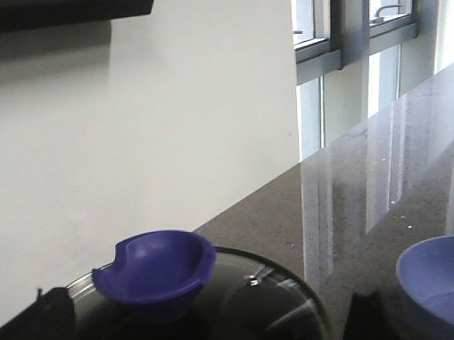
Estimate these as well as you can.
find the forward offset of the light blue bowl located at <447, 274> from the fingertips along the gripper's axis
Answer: 28.1 cm
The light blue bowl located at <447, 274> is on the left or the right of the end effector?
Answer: right
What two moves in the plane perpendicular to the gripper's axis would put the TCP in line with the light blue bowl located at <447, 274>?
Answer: right 23.4 cm / down 15.2 cm
